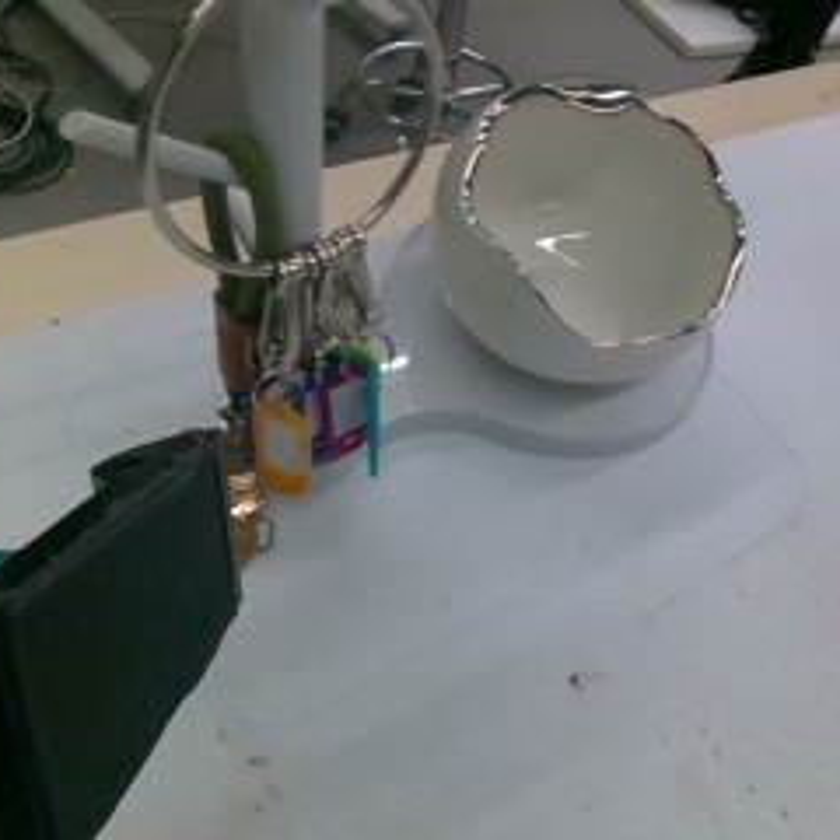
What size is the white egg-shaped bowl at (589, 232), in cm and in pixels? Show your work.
Actual span ≈ 13.5 cm
Edge pixels: (435, 232), (743, 232)
Apparent span = 743 - 435 = 308 px
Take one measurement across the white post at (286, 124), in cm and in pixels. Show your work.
Actual span ≈ 1.7 cm
Edge pixels: (253, 124), (320, 124)
Apparent span = 320 - 253 = 67 px
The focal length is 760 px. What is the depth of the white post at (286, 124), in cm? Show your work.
Depth = focal length × actual span / apparent span = 760 × 1.7 / 67 = 19.3 cm
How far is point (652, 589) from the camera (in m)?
0.317
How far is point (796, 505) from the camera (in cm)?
36.0
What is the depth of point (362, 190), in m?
0.451
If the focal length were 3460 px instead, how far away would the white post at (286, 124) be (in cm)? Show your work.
Depth = focal length × actual span / apparent span = 3460 × 1.7 / 67 = 87.8 cm
